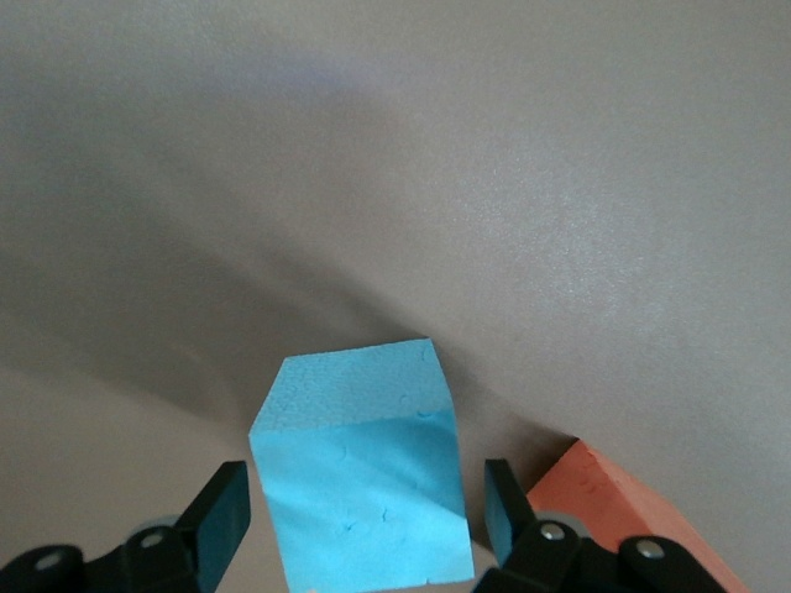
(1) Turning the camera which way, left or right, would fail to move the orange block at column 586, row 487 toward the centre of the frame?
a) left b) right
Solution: a
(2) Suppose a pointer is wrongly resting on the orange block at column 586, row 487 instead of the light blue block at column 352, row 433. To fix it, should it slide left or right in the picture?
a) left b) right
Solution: a
